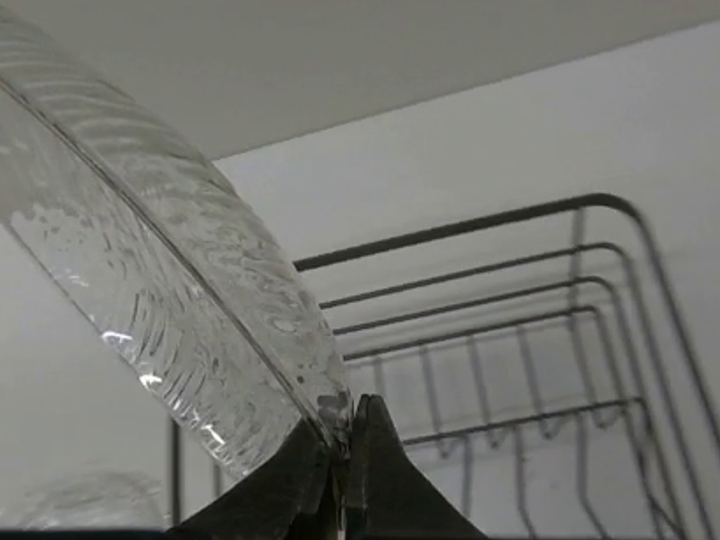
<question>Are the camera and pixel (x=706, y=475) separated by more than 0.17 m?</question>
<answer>yep</answer>
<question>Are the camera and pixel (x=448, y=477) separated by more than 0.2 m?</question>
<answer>yep</answer>
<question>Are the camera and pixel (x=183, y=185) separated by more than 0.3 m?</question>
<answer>nope</answer>
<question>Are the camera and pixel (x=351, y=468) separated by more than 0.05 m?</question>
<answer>yep</answer>
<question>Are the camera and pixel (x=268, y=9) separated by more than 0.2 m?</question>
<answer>yep</answer>
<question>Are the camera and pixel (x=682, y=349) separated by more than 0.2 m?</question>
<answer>yep</answer>
